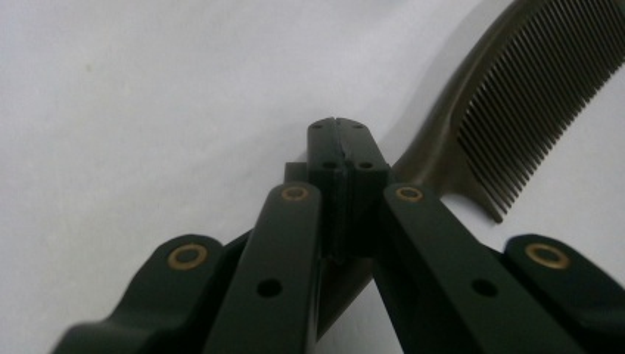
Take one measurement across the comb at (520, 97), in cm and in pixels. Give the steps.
Physical size ≈ 4.7 cm
Endpoints: (468, 57), (564, 131)
Apparent size = sqrt((564 - 468)^2 + (131 - 57)^2) = 121 px
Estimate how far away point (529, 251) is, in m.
0.06
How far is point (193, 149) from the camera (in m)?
0.10
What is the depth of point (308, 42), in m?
0.11
